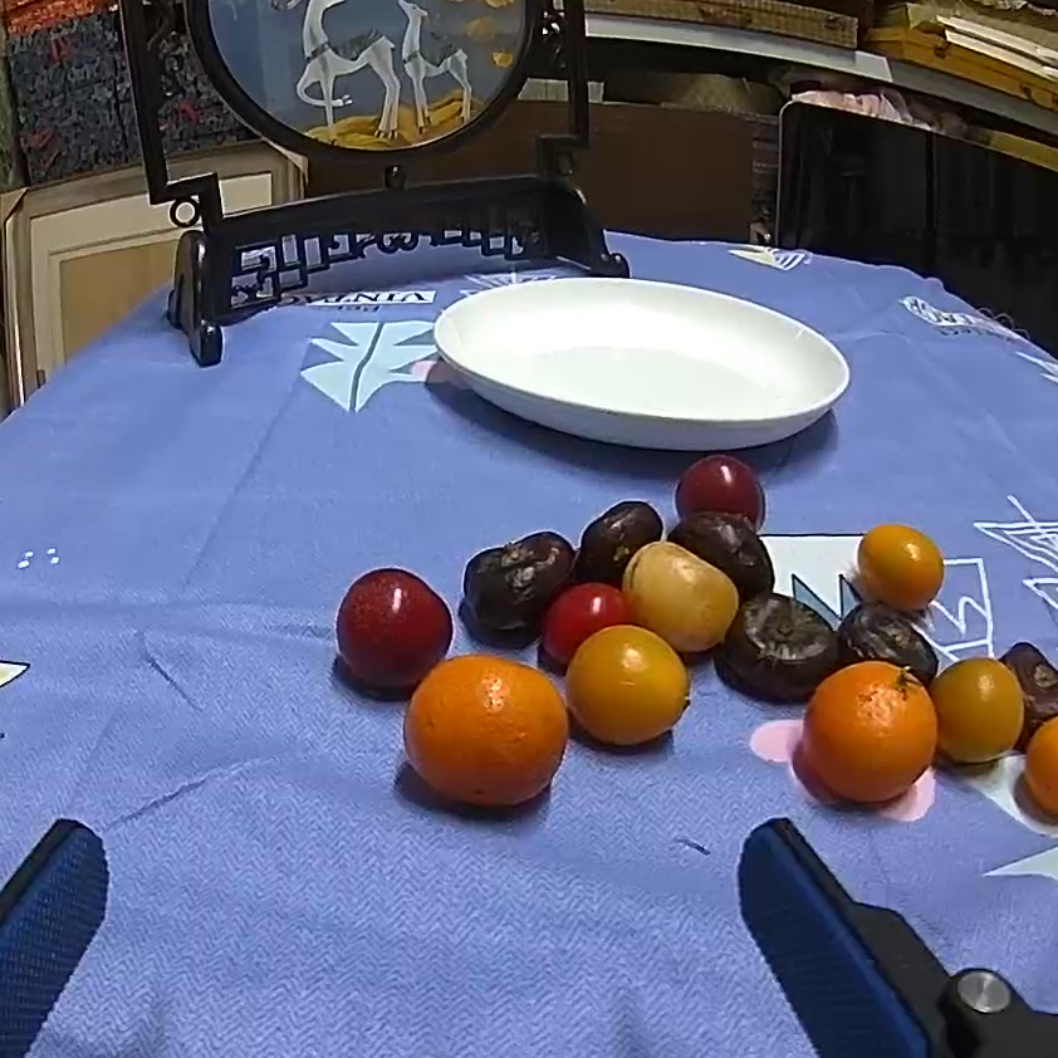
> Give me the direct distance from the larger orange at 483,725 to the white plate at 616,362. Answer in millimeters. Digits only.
361
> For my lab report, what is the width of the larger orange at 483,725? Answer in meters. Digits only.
0.044
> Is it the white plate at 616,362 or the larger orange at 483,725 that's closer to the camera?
larger orange
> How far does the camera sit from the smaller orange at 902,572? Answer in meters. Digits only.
0.269
